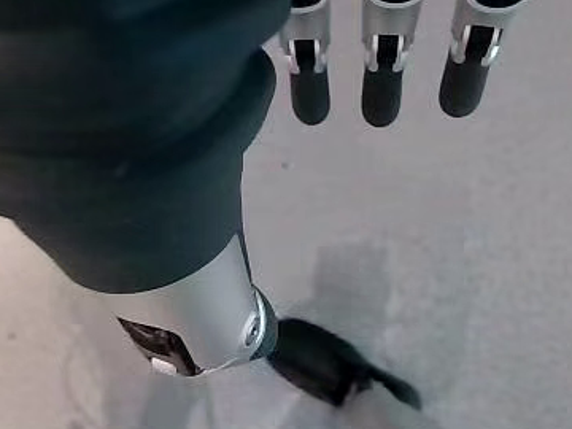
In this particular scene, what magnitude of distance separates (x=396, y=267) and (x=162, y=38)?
0.562m

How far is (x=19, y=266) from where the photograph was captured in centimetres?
65.5

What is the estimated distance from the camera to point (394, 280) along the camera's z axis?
60.2 centimetres

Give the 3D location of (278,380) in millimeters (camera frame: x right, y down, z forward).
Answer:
(-8, 195, 588)

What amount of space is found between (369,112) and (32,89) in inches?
5.97

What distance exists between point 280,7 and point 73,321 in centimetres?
62.6

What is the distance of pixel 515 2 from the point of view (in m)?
0.130

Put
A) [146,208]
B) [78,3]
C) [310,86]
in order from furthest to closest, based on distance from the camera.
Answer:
1. [310,86]
2. [146,208]
3. [78,3]

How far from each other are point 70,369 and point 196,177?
602mm

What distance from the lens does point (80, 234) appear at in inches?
4.10

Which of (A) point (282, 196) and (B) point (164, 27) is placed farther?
(A) point (282, 196)

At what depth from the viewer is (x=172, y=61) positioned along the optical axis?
0.243 feet

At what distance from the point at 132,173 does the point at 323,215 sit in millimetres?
542

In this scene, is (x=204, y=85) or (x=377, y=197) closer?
(x=204, y=85)

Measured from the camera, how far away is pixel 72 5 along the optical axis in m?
0.065

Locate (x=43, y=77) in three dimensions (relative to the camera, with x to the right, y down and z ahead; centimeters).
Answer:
(-3.2, -1.8, 7.1)

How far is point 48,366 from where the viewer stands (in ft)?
2.040

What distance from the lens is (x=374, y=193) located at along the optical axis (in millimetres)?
629

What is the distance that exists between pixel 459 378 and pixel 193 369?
0.462 m

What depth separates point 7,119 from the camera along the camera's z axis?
0.076m

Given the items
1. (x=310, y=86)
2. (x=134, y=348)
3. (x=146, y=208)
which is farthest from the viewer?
(x=134, y=348)

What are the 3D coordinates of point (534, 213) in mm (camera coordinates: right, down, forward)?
(310, -1, 603)

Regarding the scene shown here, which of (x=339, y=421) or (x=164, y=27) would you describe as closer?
(x=164, y=27)
